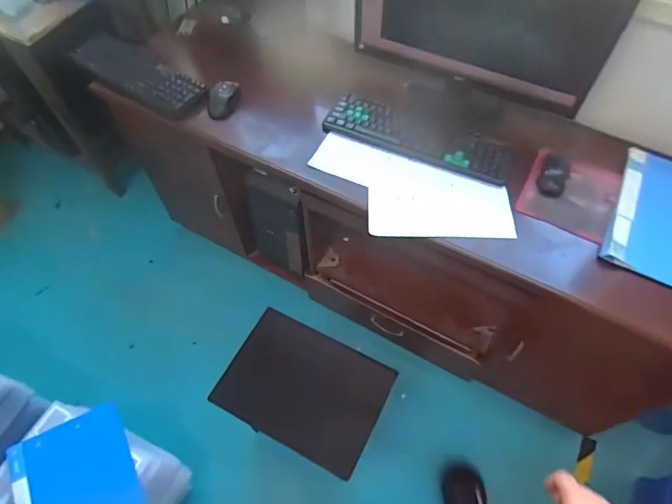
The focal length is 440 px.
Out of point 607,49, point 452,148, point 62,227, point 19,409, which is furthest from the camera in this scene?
point 62,227

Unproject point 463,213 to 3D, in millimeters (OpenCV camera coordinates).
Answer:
(267, -80, 920)

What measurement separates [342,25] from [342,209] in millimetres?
458

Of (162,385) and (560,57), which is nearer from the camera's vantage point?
(560,57)

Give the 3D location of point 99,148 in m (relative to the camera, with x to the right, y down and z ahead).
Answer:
(-0.822, -0.359, 1.582)

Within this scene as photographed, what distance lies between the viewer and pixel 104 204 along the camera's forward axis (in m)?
1.88

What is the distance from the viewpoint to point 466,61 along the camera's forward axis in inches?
39.18

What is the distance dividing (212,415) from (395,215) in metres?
0.84

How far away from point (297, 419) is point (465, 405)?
578mm

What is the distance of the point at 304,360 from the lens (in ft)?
3.27

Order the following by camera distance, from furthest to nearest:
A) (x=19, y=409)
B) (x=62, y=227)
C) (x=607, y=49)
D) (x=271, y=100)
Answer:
(x=62, y=227), (x=271, y=100), (x=19, y=409), (x=607, y=49)

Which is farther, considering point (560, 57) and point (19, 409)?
point (19, 409)

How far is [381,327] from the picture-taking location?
1291 millimetres

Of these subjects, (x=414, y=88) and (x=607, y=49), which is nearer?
(x=607, y=49)

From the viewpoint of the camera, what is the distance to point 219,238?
152.8 centimetres

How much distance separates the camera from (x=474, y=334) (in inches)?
49.14

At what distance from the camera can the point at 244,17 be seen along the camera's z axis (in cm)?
125.4

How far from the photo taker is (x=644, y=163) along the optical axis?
0.93 m

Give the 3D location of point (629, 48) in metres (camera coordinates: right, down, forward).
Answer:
(0.650, -0.451, 0.967)

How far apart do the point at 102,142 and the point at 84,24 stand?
369mm

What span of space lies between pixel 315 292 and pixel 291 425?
1.555 ft

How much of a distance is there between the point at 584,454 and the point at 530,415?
180mm

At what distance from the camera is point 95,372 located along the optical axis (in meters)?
1.32
